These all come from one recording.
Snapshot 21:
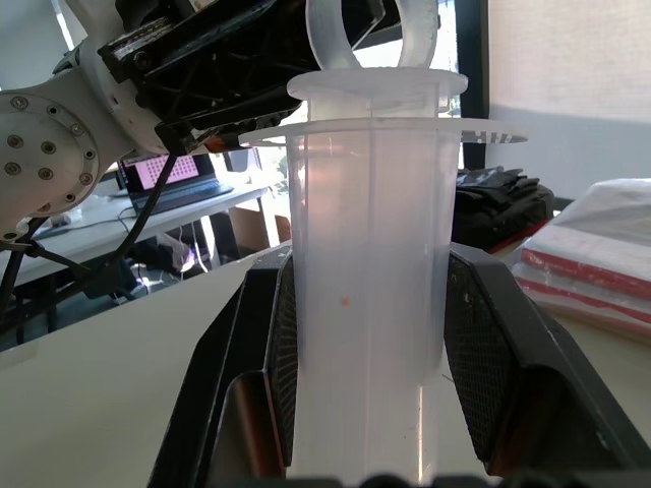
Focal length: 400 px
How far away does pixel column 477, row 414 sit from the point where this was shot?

7.1 centimetres

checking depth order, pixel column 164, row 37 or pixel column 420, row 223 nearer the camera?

Pixel column 420, row 223

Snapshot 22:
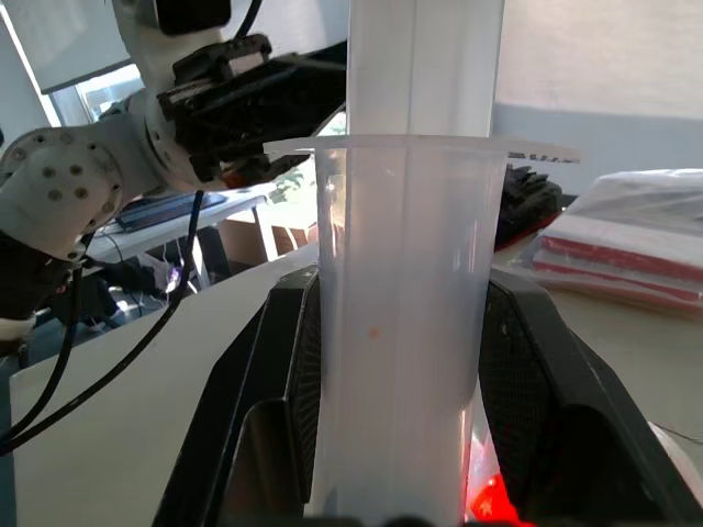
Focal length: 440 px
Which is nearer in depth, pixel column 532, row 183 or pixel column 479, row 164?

Pixel column 479, row 164

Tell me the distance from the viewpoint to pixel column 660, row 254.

41.6 centimetres

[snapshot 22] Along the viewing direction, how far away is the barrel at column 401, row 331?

8.1 centimetres

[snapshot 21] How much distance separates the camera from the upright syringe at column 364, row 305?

8.2 centimetres

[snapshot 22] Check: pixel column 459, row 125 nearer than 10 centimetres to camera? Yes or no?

Yes

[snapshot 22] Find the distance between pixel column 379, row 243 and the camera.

7.8 centimetres

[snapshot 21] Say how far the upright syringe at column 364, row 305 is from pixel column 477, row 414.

2.8 centimetres

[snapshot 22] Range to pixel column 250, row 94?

17.3 centimetres

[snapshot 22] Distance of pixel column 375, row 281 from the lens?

8.0 centimetres

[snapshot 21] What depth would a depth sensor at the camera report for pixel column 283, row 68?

10.5 centimetres

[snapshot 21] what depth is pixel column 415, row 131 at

7.4 centimetres

